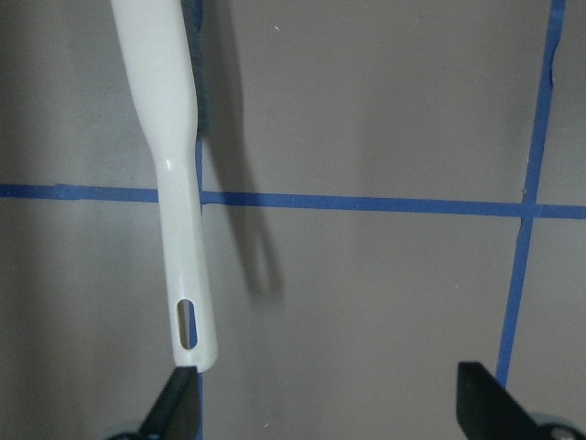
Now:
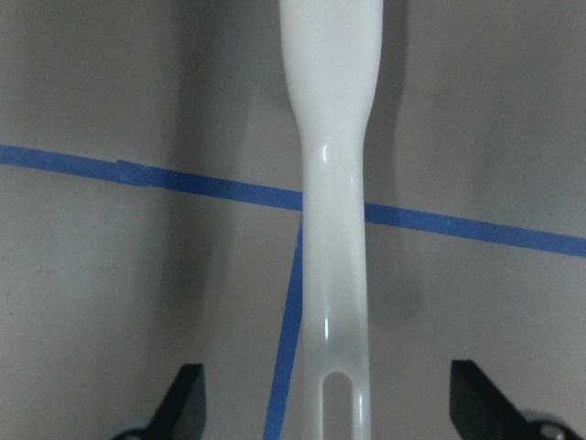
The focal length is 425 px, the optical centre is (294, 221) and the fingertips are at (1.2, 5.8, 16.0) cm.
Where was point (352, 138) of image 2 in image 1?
[182, 152]
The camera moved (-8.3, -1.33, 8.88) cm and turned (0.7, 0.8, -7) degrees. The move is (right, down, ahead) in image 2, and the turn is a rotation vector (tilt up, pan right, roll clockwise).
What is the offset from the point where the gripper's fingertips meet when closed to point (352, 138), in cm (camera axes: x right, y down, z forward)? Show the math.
Match in image 1: (182, 152)
Lens distortion: small
Without the rotation = (182, 152) rotated by (-0.7, -0.8, 7) degrees = (185, 144)
Disparity in x = 185 - 352 = -167 px
Pixels from centre = 185 - 294 = -109 px
Depth = (focal length * move right - pixels from centre * move ahead) / disparity = (425 * (-8.3) - (-109) * 8.88) / (-167) = (-3527.5 - (-967.92)) / (-167) = -2559.58 / (-167) = 15.3 cm
Right of the camera = (x - centre x) * depth / focal length = (352 - 294) * 15.3 / 425 = 2.1 cm
Down from the camera = (y - centre y) * depth / focal length = (138 - 221) * 15.3 / 425 = -3.0 cm
From the fingertips = (right, down, depth) - fingertips = (2.1, -3.0, 15.3) - (1.2, 5.8, 16.0) = (0.9, -8.8, -0.7) cm
Between the fingers? no
